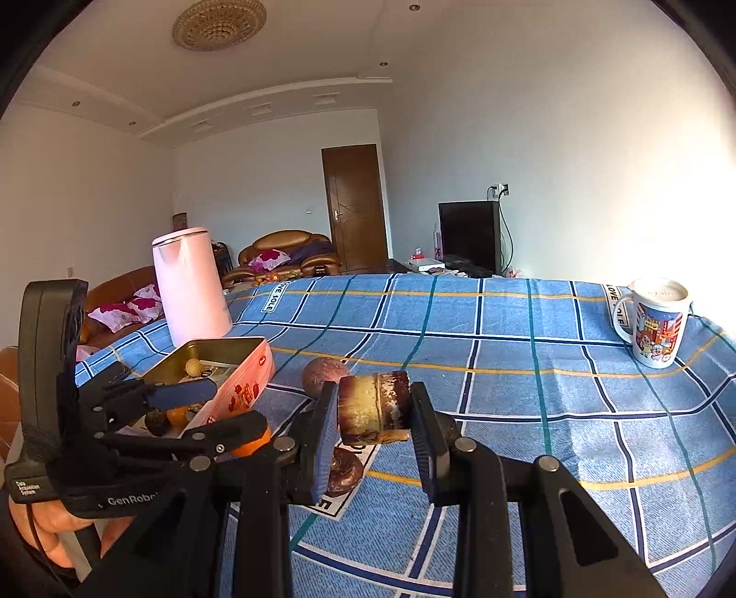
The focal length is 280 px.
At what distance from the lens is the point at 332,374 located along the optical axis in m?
0.27

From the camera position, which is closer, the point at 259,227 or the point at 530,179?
the point at 530,179

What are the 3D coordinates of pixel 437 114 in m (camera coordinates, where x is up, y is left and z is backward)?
(1.811, -0.591, -2.013)

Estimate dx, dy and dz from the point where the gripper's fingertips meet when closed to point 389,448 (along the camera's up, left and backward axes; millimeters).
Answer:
(-71, -14, -85)

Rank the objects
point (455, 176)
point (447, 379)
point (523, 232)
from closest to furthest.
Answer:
point (447, 379) → point (523, 232) → point (455, 176)

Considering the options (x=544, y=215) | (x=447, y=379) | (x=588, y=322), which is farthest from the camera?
(x=544, y=215)

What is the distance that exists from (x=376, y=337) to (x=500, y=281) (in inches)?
8.46

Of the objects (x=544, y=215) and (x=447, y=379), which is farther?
(x=544, y=215)

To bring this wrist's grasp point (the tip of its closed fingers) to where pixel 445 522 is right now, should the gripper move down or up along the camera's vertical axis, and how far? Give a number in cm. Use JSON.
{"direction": "down", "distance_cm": 9.5}

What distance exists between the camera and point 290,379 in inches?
13.03

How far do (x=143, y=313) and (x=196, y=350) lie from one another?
2.37 meters

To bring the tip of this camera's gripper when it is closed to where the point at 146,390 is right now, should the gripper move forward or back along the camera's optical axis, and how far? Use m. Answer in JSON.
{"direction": "forward", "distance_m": 0.022}

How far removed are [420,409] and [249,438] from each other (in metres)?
0.10

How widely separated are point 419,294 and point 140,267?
12.733ft

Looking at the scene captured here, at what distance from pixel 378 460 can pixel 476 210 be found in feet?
5.62

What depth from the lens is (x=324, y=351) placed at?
38.8 cm

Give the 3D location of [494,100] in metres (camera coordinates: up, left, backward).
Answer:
(1.342, -0.764, -1.250)

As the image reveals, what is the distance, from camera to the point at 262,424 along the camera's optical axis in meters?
0.15

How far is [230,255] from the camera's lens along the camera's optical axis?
3975mm

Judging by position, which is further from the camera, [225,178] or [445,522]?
[225,178]

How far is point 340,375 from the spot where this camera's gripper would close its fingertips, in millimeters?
143

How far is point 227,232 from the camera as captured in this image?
12.732 ft

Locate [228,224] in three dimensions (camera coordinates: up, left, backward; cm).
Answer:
(144.3, 222.9, -384.4)

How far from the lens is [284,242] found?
3756mm

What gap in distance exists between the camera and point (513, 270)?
5.010ft

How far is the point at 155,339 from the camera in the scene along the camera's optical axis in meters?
0.47

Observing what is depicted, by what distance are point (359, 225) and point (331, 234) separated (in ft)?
1.53
